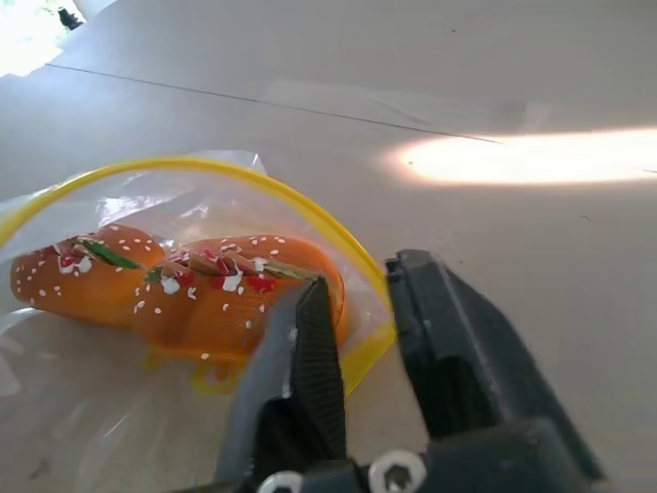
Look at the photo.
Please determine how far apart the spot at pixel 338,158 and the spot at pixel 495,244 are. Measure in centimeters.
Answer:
Approx. 8.9 cm
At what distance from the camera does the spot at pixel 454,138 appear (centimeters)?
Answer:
Approx. 21.2 cm
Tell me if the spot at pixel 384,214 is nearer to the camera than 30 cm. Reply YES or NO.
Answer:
YES
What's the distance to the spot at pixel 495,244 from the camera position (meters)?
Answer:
Approx. 0.164 m
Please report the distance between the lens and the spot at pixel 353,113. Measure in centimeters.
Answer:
Approx. 23.6 cm
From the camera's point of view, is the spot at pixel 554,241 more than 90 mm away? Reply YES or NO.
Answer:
YES
